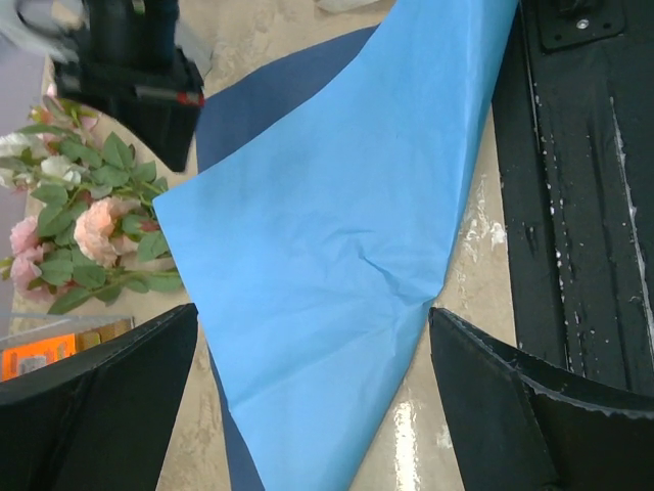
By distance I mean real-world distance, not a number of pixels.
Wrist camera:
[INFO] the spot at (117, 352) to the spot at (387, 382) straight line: 0.312 meters.
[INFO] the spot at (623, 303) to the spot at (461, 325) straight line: 0.300 meters.
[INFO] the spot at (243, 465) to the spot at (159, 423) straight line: 0.369 meters.
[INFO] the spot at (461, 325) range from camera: 0.120 meters.
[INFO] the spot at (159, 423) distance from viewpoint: 0.115 meters.
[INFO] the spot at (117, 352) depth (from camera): 0.096 meters.
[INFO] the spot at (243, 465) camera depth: 0.430 meters.
